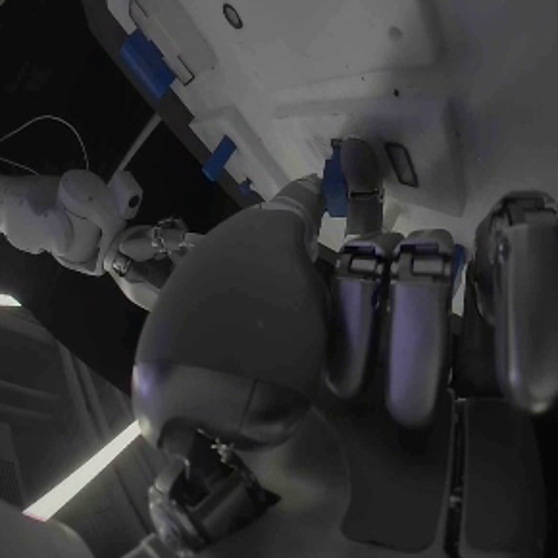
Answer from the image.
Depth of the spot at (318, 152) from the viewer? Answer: 15.3 centimetres
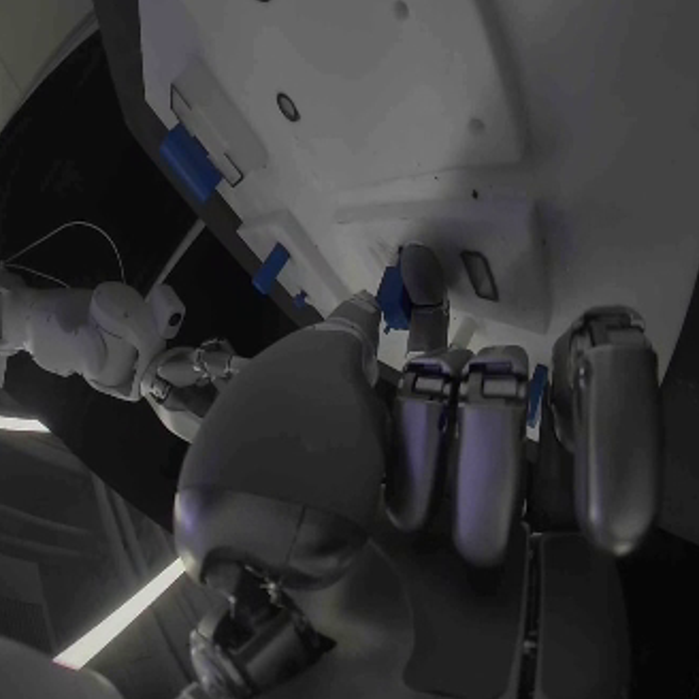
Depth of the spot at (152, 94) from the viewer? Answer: 21.4 centimetres
